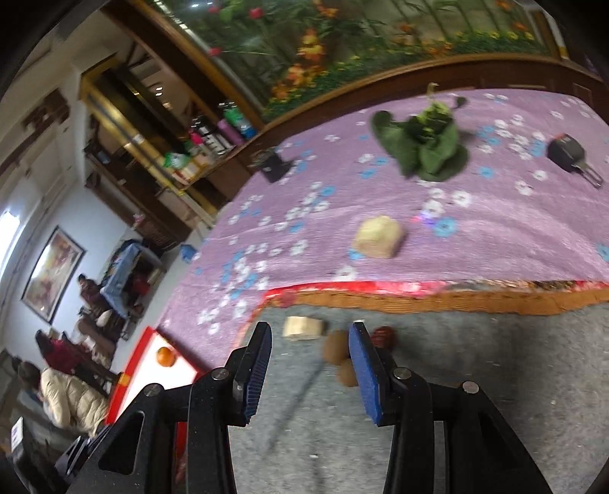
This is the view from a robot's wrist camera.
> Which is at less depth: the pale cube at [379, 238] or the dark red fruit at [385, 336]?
the dark red fruit
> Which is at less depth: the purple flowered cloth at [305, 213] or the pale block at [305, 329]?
the pale block
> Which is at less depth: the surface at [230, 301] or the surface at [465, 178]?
the surface at [465, 178]
